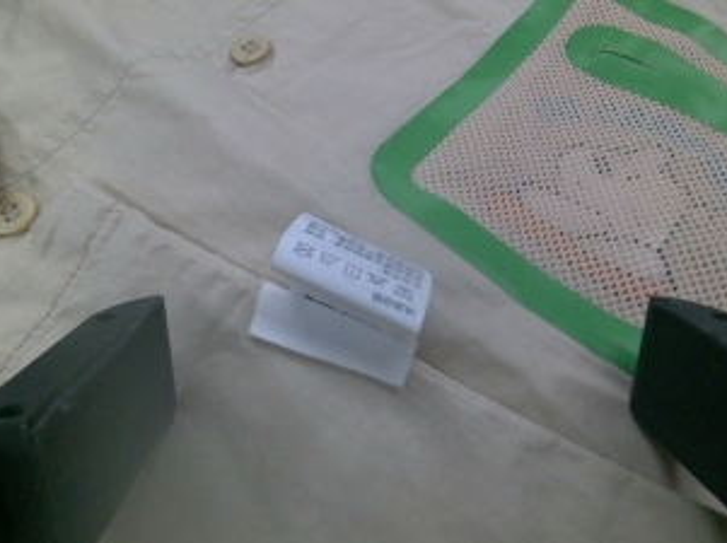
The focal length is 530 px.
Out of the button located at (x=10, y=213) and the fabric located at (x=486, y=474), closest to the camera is the fabric.
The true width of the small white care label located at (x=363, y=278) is 2.2 centimetres.
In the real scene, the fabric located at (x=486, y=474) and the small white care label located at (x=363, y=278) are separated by 3.9 centimetres, point to point.
